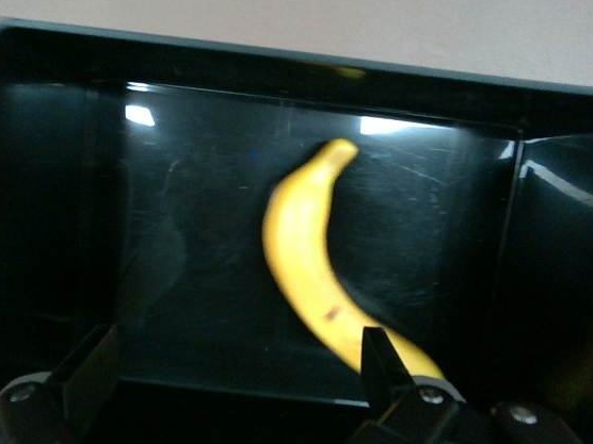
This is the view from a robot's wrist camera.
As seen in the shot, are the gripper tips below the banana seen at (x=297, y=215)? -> yep
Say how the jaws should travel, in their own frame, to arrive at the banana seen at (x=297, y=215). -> 3.0 centimeters right, 4.0 centimeters up, 9.7 centimeters forward
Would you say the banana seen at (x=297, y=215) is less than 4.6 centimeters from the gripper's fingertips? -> nope
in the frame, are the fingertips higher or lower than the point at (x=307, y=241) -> lower
